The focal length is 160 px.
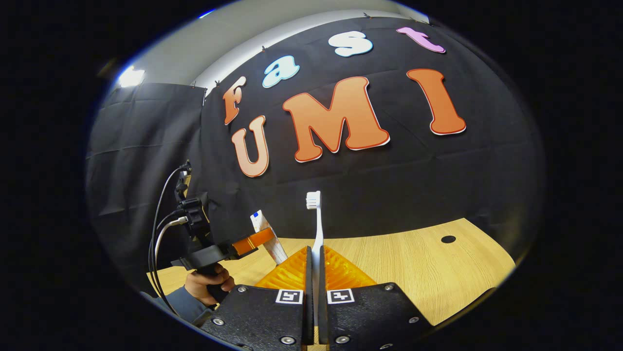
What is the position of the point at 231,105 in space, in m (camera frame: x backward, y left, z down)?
(-0.770, 0.517, -0.528)

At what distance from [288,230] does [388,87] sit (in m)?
0.784

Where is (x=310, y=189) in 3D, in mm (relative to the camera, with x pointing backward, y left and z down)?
(-598, 13, 44)

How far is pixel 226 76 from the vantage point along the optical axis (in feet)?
2.631

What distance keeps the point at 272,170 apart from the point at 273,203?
0.569 feet

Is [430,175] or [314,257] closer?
[314,257]

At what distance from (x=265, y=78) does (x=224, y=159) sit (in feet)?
1.892

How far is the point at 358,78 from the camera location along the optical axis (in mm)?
424

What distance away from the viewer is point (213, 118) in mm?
840

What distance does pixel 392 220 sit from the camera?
484mm

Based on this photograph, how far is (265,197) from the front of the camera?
2.358ft

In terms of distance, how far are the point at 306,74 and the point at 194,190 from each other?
1011 mm

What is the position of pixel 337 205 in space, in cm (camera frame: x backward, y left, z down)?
(-56.3, -8.4, 11.0)

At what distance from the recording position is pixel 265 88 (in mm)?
628

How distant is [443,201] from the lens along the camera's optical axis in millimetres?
387

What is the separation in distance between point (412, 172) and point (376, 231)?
0.273m

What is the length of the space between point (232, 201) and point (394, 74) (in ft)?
3.447

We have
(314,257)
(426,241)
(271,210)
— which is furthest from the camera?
(271,210)

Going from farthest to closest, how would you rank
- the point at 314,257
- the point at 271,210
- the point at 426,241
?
the point at 271,210 > the point at 426,241 > the point at 314,257

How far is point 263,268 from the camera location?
1.325ft

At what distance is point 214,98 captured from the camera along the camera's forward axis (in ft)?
2.774

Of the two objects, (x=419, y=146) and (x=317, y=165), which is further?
(x=317, y=165)

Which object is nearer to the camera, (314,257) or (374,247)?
(314,257)
